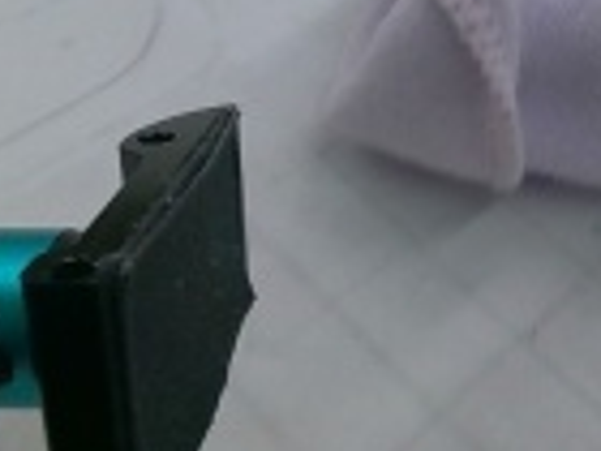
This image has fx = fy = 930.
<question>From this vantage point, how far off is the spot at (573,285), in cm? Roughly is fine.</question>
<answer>15 cm</answer>
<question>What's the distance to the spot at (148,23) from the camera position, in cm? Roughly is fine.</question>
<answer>18 cm</answer>
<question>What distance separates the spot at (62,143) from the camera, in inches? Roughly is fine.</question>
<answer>6 in</answer>
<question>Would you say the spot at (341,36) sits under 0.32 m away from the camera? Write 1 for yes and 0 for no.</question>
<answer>1</answer>
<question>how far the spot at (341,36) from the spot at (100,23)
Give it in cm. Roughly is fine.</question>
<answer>5 cm</answer>
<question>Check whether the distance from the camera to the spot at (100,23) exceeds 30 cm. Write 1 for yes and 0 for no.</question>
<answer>0</answer>
